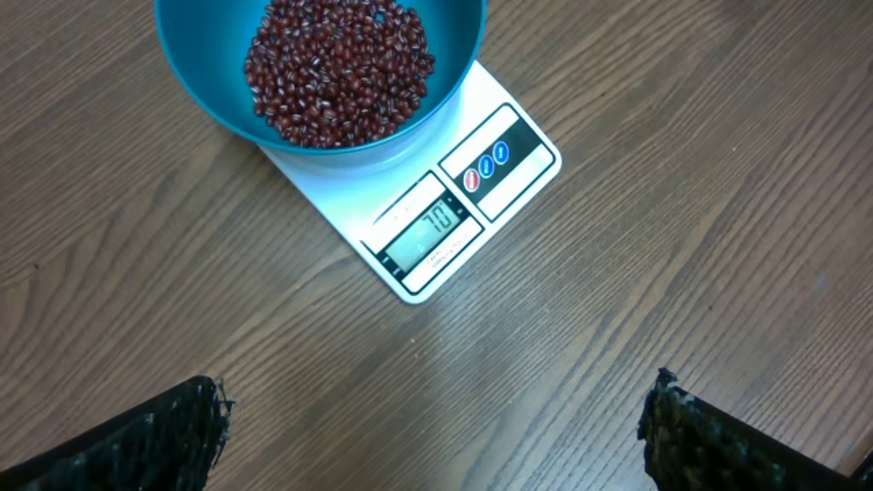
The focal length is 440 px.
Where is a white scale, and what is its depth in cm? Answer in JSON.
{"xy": [416, 197], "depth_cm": 29.8}
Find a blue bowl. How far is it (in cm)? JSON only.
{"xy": [208, 27], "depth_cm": 25.0}
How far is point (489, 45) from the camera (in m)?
0.337
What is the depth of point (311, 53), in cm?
27.4
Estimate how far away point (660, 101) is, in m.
0.341
